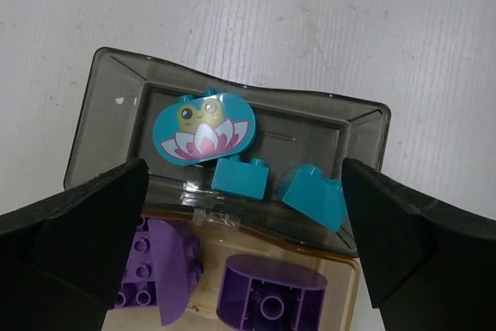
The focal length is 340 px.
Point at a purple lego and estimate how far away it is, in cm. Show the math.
Location: (268, 294)
Endpoints: (221, 288), (321, 307)
Apparent span = √((321 - 221)² + (307 - 288)²) = 102 px
True span ≈ 5.9 cm
Depth = focal length · true span / apparent span = 340 · 5.9 / 102 = 19.7 cm
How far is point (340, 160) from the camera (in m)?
0.232
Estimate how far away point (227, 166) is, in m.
0.201
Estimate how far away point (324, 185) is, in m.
0.169
